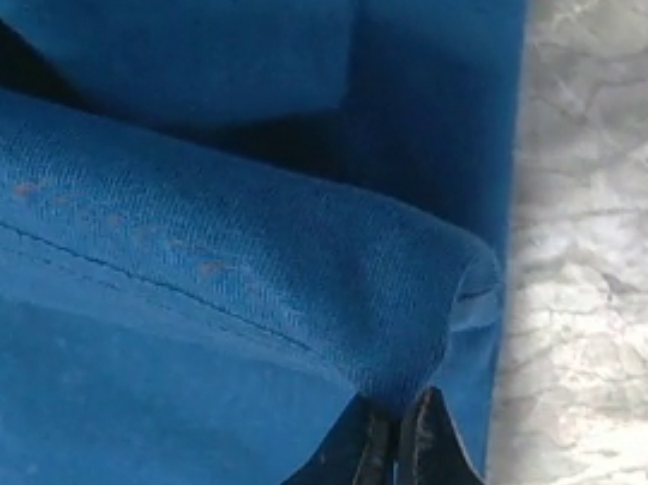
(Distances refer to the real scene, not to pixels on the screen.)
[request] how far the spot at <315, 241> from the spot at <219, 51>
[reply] roughly 0.047 meters
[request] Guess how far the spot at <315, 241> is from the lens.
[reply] roughly 0.126 meters
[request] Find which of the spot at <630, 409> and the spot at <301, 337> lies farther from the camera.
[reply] the spot at <630, 409>
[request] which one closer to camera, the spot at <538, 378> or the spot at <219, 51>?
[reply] the spot at <219, 51>
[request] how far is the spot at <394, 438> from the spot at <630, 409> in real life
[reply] roughly 0.114 meters
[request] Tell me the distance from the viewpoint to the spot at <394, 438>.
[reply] roughly 0.118 meters
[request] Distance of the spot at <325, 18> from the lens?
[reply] roughly 0.154 meters
